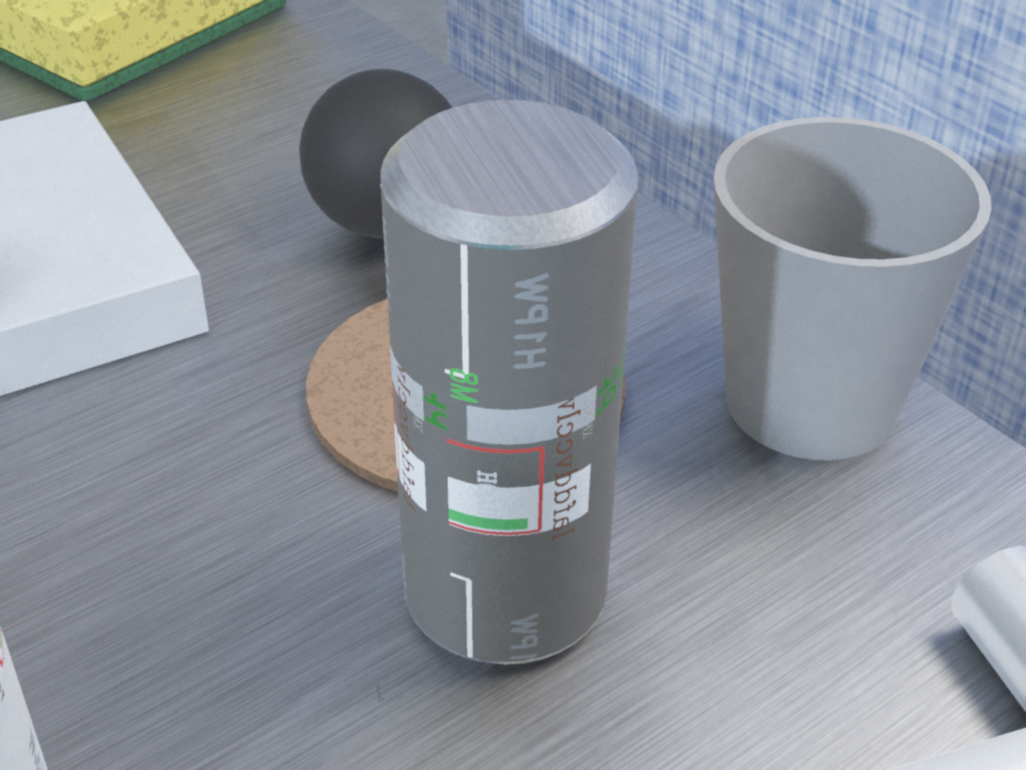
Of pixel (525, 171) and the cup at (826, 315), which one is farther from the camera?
cup at (826, 315)

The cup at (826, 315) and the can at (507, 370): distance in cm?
11.7

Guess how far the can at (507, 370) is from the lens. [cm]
30.4

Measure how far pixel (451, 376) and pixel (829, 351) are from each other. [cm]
13.0

